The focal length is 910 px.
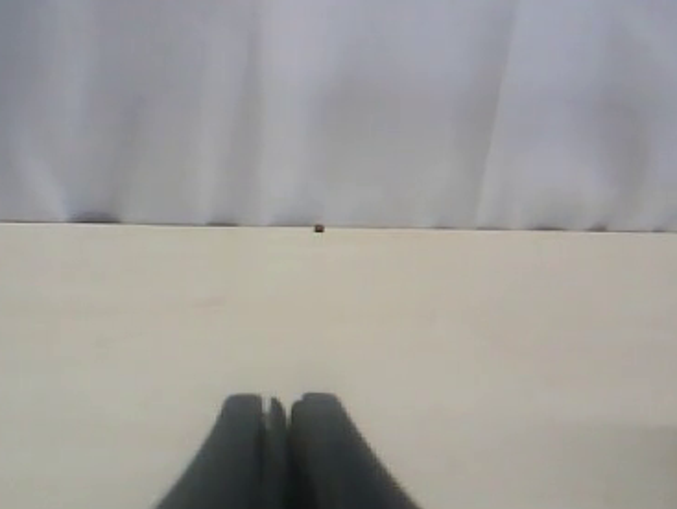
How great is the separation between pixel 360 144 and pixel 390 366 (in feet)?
0.661

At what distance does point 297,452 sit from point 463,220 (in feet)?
2.020

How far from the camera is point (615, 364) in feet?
1.794

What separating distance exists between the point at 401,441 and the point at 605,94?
335 millimetres

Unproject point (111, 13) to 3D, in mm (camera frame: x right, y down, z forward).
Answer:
(-152, -161, 604)

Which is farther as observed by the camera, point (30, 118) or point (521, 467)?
point (30, 118)

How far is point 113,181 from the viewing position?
25.95 inches

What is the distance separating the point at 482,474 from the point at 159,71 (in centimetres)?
35.3

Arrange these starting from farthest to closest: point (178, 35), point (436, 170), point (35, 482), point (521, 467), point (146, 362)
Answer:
point (436, 170) > point (178, 35) > point (146, 362) > point (521, 467) > point (35, 482)

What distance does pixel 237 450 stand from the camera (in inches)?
3.75

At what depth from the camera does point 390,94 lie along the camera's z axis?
0.651 metres

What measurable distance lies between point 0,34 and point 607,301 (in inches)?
17.47

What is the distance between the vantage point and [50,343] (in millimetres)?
520

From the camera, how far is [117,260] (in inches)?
24.45

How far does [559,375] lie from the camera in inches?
20.87

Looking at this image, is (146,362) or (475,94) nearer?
(146,362)

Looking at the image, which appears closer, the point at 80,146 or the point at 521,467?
the point at 521,467

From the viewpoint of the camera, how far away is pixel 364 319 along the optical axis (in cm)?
57.3

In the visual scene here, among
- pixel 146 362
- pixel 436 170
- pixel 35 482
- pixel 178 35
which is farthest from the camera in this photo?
pixel 436 170

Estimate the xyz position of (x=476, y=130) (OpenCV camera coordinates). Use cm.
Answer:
(10.1, -9.1, 67.1)

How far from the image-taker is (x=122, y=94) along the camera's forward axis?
2.067 ft

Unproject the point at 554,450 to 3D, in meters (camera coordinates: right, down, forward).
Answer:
(0.109, 0.100, 0.468)

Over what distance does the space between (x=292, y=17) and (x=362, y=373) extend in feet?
0.835
